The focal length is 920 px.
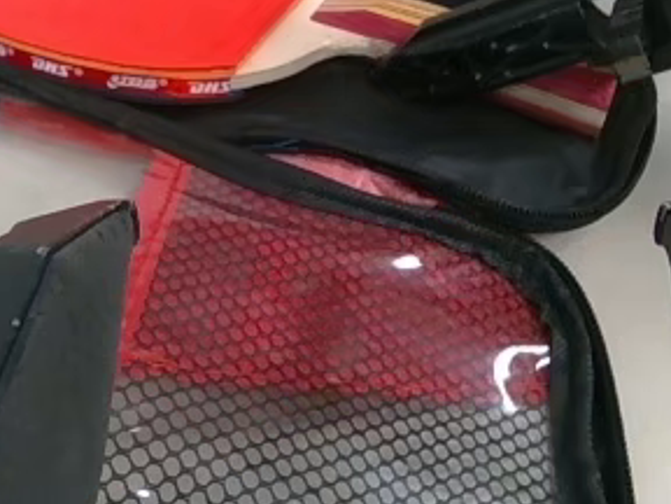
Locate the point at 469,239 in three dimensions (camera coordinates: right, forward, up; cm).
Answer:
(3.5, 24.2, 0.4)

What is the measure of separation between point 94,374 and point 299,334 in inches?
5.05

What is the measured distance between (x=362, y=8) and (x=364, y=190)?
0.072 meters

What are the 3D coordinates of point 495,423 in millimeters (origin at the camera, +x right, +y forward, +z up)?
(36, 212, -38)

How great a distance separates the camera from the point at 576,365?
22.1 cm

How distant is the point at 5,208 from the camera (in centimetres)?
25.0

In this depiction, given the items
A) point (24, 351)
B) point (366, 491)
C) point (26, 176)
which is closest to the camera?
point (24, 351)

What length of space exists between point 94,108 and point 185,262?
0.227 ft

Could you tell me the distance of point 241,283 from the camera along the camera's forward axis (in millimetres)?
220

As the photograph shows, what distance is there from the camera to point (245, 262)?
22.5 centimetres

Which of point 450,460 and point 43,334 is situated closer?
point 43,334

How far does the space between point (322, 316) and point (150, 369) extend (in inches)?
1.74

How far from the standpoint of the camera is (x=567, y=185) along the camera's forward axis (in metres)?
0.262

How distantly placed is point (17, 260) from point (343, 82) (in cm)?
22.1

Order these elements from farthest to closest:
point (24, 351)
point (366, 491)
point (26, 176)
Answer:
point (26, 176) → point (366, 491) → point (24, 351)

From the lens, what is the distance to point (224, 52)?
0.912 ft

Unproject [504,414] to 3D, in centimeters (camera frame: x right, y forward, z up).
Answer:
(3.8, 21.4, -3.6)

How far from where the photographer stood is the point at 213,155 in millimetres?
244

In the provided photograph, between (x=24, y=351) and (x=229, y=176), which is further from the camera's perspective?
(x=229, y=176)

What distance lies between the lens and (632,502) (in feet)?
0.644

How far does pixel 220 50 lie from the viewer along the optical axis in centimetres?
27.9

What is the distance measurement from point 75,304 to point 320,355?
134 millimetres

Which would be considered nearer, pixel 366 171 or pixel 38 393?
pixel 38 393
